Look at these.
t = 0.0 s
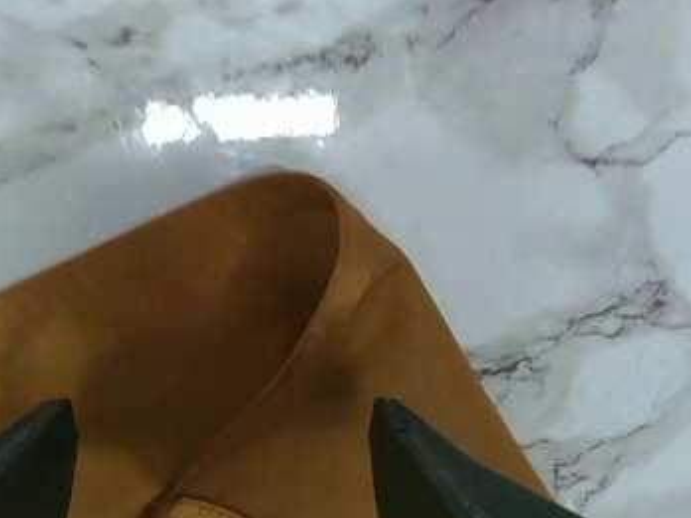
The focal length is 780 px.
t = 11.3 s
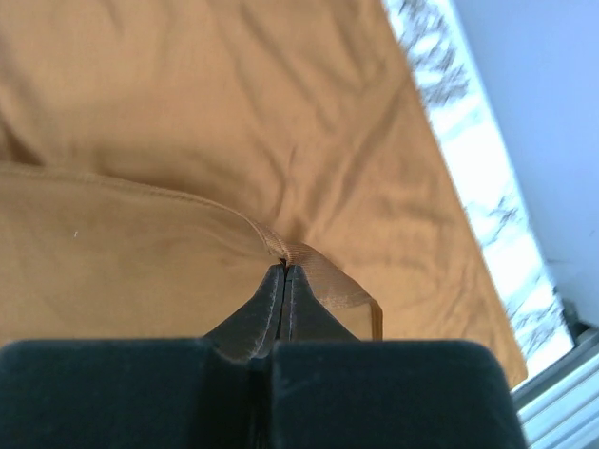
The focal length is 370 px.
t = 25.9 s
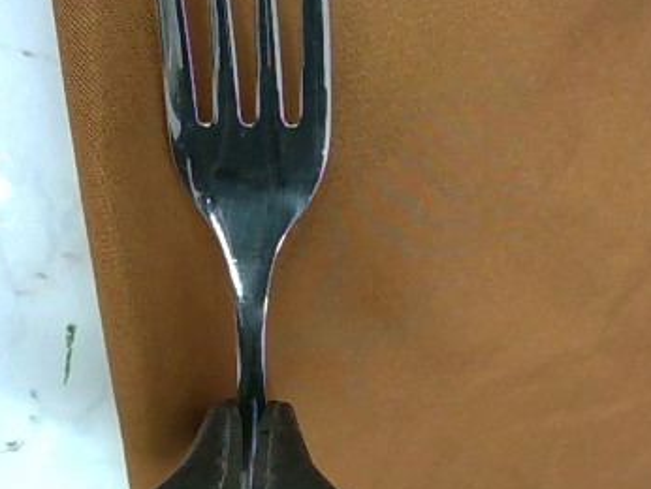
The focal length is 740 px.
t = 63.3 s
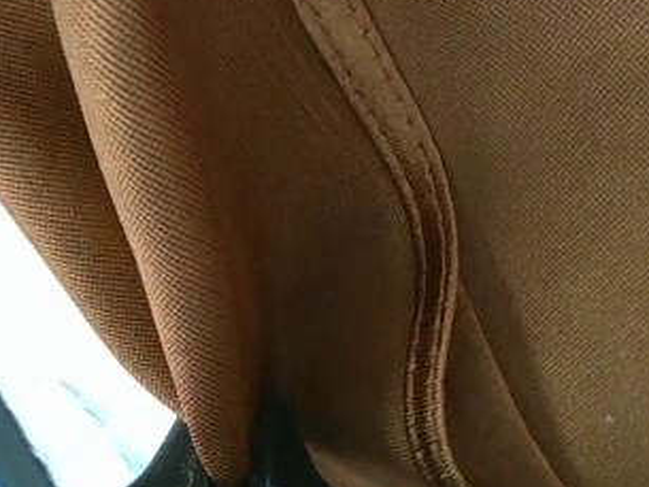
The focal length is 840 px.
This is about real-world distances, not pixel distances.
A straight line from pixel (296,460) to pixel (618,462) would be 4.5 cm long.
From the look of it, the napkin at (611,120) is 10.2 cm from the camera.
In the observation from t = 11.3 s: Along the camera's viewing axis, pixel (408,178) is 28.0 cm out.
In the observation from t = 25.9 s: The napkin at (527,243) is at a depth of 15.6 cm.
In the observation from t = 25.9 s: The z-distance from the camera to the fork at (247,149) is 12.7 cm.
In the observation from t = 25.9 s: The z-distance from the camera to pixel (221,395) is 15.0 cm.
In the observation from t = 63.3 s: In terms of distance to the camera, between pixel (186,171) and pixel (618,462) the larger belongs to pixel (618,462).
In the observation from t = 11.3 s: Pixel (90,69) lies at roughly 22.0 cm from the camera.
